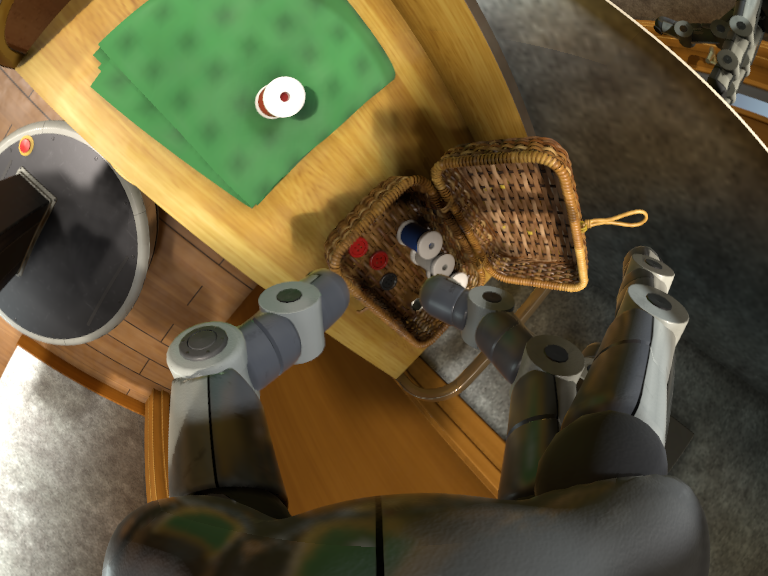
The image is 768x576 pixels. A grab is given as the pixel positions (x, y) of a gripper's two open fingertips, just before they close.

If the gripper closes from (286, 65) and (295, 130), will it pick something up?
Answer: Yes

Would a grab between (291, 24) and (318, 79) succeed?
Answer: No

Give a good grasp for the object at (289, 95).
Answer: [[265, 70], [287, 130]]

